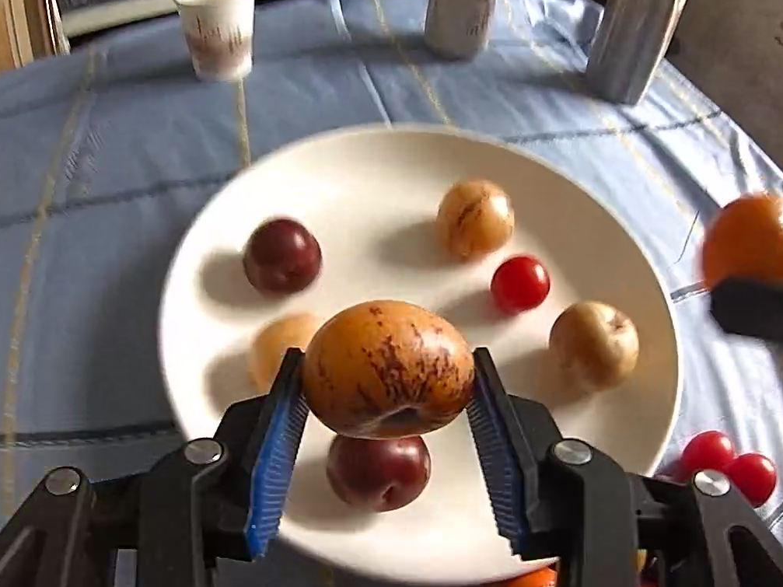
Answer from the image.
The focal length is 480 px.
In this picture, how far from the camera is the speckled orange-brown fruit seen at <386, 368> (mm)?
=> It's about 96 millimeters away.
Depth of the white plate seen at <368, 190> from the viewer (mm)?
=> Depth: 292 millimeters.
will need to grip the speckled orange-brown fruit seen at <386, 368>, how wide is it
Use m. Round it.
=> It's about 0.04 meters across.
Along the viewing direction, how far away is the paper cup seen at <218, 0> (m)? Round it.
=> It's roughly 0.32 meters from the lens.
